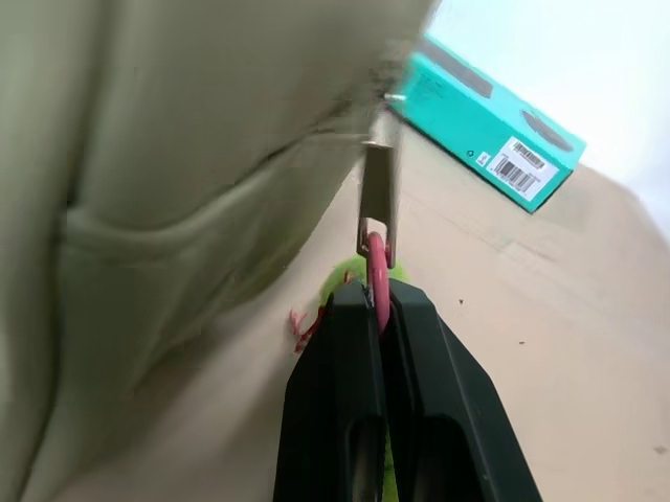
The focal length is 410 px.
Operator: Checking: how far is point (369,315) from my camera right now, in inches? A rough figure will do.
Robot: Maybe 3 inches.
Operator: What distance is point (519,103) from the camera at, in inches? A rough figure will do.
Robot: Estimated at 18 inches.
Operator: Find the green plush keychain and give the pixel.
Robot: (343,271)
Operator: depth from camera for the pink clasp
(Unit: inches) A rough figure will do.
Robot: Estimated at 3 inches.
